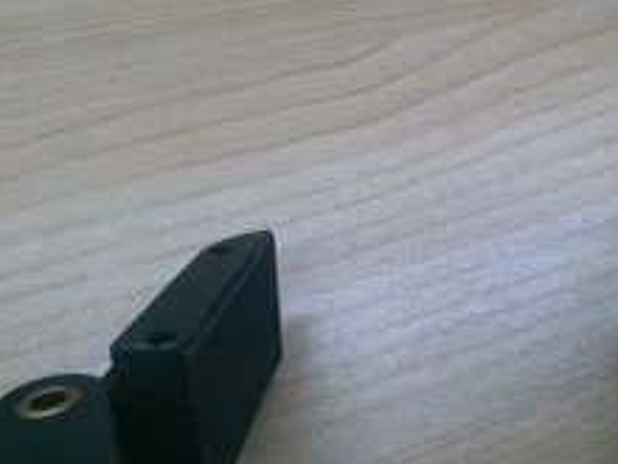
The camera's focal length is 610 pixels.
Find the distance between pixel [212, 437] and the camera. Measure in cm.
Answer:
It's about 7.3 cm away.
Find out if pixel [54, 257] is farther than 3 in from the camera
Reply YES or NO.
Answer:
YES.
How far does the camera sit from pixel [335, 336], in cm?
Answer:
About 11.1 cm from the camera.
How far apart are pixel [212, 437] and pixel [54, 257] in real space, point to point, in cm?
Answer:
Roughly 6.8 cm in a straight line.
